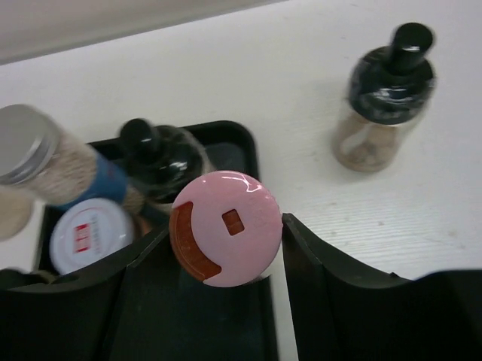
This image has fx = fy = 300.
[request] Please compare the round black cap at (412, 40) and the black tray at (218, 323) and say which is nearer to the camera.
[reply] The round black cap is closest.
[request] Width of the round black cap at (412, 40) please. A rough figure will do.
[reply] Probably around 1 in.
